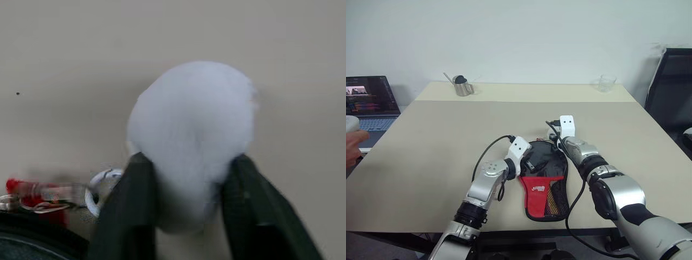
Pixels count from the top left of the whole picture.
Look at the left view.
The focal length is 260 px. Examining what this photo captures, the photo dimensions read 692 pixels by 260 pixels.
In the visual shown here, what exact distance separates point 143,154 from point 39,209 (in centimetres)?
5.5

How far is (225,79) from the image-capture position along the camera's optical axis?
8.2 cm

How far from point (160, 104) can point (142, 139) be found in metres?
0.012

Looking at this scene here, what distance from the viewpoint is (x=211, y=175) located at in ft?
0.249

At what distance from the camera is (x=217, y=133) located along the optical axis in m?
0.077

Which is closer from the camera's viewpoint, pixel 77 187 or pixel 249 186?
pixel 249 186

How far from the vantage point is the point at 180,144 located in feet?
0.252

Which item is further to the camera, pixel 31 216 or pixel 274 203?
pixel 31 216

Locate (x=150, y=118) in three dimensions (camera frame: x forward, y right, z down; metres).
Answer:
(0.080, -0.007, -0.003)

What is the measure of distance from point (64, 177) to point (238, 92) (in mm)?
81

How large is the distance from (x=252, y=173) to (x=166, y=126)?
28mm

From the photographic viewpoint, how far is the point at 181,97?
7.9cm

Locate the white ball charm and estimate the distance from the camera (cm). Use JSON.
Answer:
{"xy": [191, 124], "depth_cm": 7.8}

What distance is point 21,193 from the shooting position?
0.102 meters

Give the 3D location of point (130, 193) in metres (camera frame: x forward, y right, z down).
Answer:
(0.065, -0.011, 0.016)

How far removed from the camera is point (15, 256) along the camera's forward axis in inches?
3.66

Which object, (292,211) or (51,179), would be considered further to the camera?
(51,179)

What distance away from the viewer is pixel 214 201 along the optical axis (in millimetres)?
80
